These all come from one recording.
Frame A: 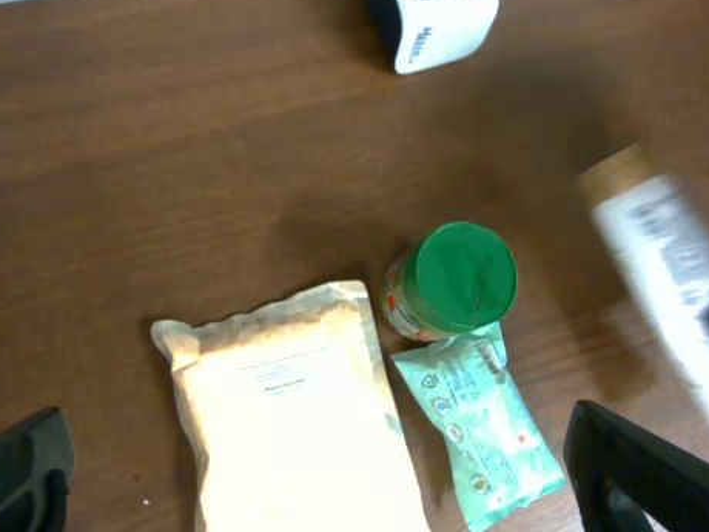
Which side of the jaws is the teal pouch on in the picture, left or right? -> right
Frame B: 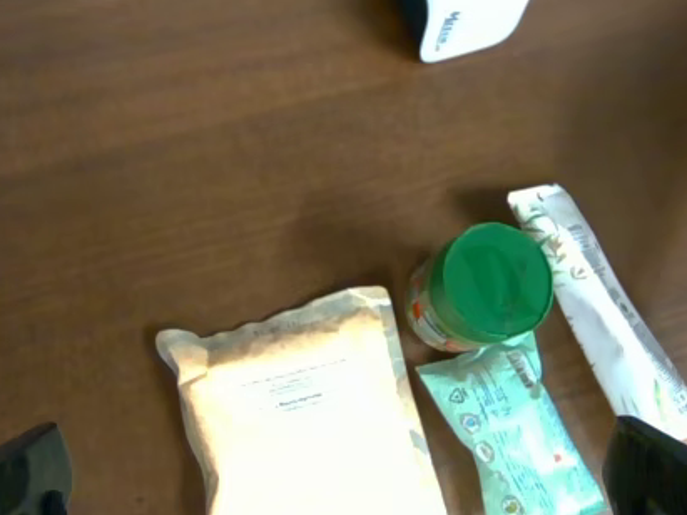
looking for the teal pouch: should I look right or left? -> right
